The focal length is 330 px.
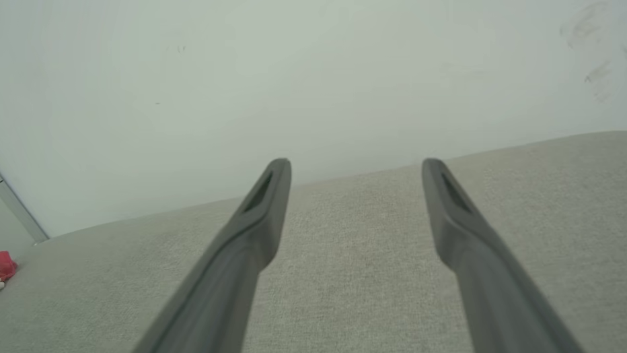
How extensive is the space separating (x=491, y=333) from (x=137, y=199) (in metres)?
0.938

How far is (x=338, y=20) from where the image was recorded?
22.48 inches

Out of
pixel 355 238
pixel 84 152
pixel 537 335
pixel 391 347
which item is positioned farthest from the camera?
pixel 84 152

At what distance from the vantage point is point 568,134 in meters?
0.578

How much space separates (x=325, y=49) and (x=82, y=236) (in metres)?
0.560

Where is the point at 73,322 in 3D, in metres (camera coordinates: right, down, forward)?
(-0.260, 0.158, 0.389)

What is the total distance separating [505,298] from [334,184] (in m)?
0.445

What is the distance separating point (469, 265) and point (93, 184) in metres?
0.995

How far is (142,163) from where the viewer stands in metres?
0.814

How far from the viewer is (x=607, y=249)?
0.245m

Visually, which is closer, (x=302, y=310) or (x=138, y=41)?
(x=302, y=310)

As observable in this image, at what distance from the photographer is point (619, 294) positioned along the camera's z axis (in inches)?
8.40

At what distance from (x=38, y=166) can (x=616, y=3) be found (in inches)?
51.27

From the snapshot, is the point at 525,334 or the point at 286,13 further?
the point at 286,13

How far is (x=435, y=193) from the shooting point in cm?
8.9

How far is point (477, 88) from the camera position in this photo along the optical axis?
22.62 inches

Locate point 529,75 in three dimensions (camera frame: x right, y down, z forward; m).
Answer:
(0.395, -0.184, 0.544)

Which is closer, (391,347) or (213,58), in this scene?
(391,347)

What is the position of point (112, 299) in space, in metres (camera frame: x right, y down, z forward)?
(-0.228, 0.139, 0.403)

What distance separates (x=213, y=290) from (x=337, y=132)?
2.034ft

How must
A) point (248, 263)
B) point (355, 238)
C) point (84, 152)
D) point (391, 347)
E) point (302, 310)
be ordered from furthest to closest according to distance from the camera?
point (84, 152) > point (355, 238) > point (302, 310) > point (391, 347) > point (248, 263)

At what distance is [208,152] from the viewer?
2.501 ft

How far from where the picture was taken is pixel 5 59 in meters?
0.749
